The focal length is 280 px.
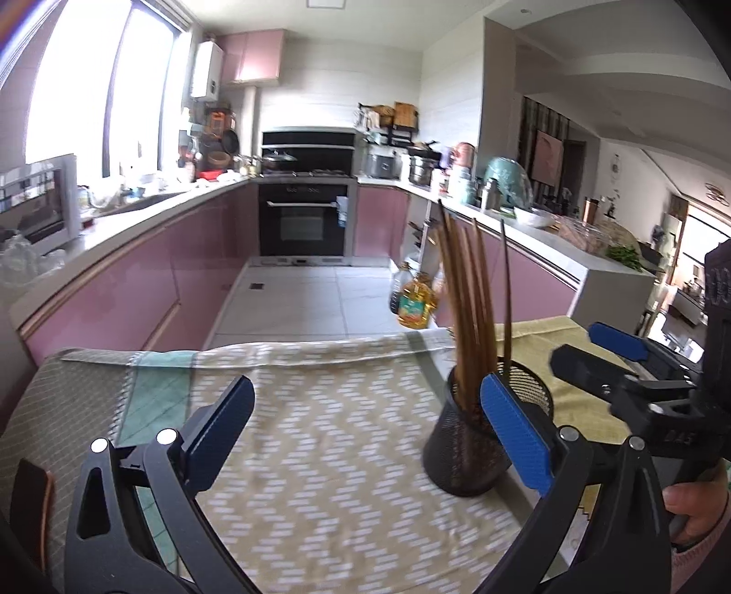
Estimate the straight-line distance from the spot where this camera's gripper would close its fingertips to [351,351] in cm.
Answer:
21.4

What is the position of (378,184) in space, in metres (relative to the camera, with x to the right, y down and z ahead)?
(0.101, -0.930, 2.224)

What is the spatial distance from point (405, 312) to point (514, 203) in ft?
3.19

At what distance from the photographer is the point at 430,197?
1.60 metres

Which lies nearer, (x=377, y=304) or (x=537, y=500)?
(x=537, y=500)

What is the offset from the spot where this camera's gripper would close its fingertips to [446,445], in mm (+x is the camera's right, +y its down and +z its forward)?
(61, 81, 58)

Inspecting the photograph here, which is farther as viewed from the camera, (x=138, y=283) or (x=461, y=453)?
(x=138, y=283)

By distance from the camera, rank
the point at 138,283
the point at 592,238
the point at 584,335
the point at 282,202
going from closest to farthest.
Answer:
the point at 584,335 → the point at 138,283 → the point at 592,238 → the point at 282,202

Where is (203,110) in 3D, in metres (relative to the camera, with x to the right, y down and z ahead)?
(-1.457, -1.655, 1.792)

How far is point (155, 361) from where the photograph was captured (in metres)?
0.27

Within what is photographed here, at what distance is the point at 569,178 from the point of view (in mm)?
3102

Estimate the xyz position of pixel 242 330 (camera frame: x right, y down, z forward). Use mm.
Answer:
(-748, 206, 1570)

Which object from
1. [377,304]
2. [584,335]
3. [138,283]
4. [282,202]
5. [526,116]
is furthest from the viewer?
[526,116]

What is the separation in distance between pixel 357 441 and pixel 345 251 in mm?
2312

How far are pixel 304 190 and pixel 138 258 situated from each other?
1698mm

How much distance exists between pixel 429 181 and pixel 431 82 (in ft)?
3.80

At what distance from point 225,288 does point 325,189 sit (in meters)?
1.13

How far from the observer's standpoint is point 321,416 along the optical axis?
0.26 m

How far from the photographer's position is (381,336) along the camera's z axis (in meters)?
0.37

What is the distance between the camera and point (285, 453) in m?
0.22

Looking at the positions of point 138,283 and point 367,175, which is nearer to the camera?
point 138,283

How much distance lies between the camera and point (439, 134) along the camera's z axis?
2064 mm

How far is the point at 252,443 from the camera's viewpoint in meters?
0.22

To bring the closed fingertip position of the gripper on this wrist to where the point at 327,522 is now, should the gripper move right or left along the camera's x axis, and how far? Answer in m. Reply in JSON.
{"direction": "left", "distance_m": 0.030}

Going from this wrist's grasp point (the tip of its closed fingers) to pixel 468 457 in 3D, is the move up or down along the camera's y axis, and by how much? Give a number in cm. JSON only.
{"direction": "down", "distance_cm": 8.3}

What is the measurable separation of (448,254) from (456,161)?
1778mm

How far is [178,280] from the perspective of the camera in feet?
3.16
